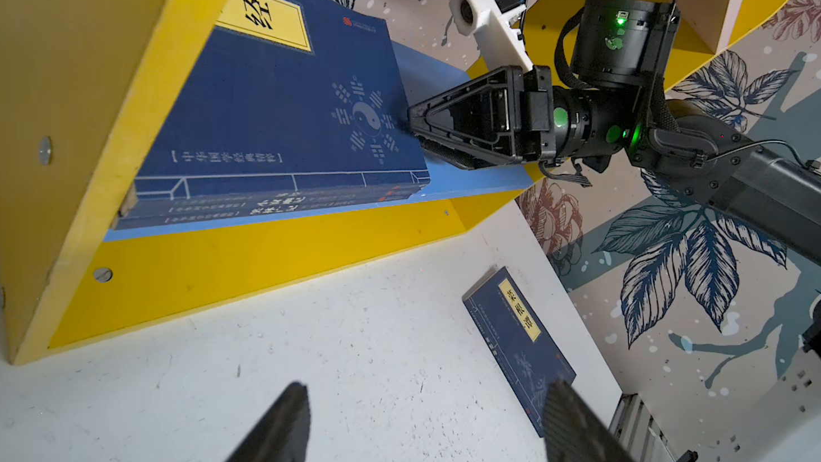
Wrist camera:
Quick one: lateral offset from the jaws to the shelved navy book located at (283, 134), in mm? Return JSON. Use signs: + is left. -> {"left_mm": 70}
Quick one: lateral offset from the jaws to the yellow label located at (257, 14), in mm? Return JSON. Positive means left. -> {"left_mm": 90}
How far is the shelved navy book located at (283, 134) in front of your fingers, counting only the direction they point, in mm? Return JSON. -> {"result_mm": 123}
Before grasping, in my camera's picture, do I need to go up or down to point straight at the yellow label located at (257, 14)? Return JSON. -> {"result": "up"}
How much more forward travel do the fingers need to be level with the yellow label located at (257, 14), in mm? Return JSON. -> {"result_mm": 166}
